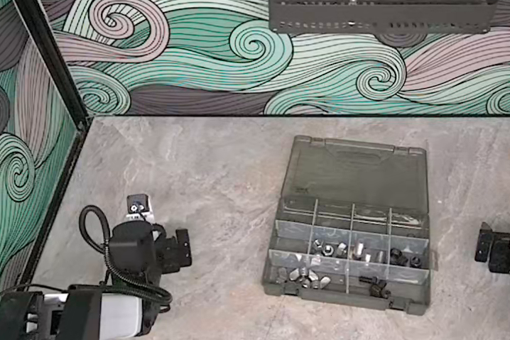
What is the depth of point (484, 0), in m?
0.95
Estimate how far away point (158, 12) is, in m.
1.06
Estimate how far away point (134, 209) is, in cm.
82.3
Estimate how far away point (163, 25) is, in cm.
109.3
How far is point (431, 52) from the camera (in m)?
1.15
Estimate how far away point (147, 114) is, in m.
1.26
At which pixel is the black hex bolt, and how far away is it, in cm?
(377, 289), 93.4 cm
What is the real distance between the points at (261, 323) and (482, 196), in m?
0.53
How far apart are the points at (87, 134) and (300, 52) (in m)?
0.54
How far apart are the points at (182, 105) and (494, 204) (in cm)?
74.3
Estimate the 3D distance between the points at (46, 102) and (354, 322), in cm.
80.1
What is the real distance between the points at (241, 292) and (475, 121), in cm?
69.4
